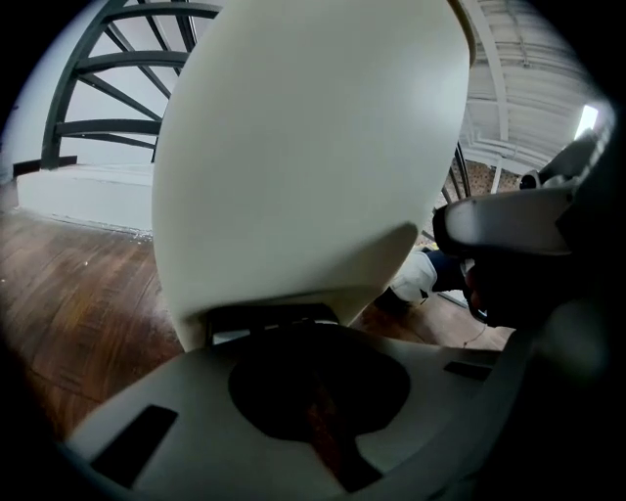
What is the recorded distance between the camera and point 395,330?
0.24 meters

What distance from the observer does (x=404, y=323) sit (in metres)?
0.27
